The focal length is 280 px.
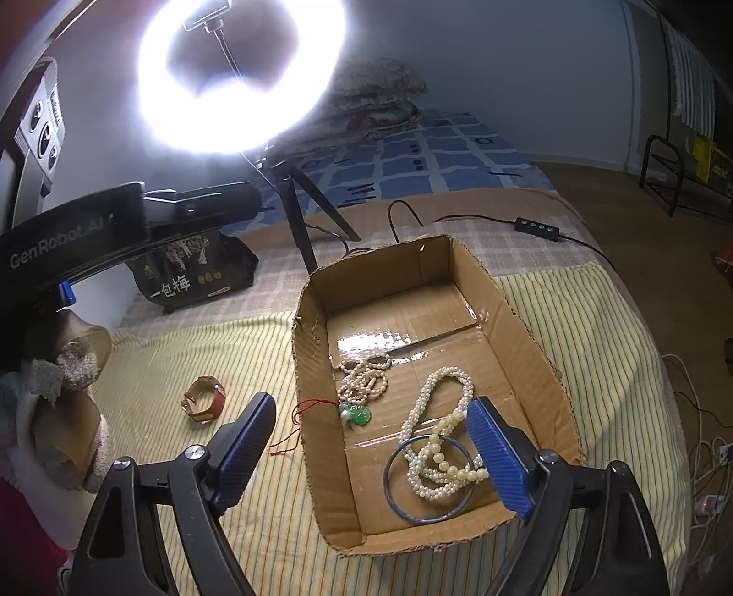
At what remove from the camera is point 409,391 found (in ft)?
0.814

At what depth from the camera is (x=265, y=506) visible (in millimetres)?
205

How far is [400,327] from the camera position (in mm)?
295

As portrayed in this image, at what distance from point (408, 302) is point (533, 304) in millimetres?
142

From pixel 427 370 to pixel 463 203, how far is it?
330mm

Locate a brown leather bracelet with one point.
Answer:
[204, 399]

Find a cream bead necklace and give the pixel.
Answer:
(364, 381)

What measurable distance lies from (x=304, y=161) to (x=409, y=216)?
2.269 feet

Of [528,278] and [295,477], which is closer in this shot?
[295,477]

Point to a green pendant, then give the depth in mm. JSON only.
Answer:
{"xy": [360, 415], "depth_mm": 241}

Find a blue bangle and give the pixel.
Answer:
(429, 479)

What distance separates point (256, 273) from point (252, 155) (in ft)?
0.670

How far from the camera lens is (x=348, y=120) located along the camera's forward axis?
2.837 feet

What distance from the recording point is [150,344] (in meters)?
0.394

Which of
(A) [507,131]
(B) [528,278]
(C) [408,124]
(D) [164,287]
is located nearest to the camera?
(B) [528,278]

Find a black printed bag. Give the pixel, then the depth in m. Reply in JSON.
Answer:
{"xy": [193, 271], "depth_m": 0.399}

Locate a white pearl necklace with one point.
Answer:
[440,413]

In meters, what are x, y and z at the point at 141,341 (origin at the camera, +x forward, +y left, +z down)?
(0.413, 0.438, 0.044)

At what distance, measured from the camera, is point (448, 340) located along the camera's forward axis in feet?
0.894

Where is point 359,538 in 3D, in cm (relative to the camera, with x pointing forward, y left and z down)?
(16.3, 0.7, 16.4)

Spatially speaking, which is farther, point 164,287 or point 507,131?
point 507,131

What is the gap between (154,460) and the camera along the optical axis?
0.252 metres

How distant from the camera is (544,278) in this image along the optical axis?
0.951 feet
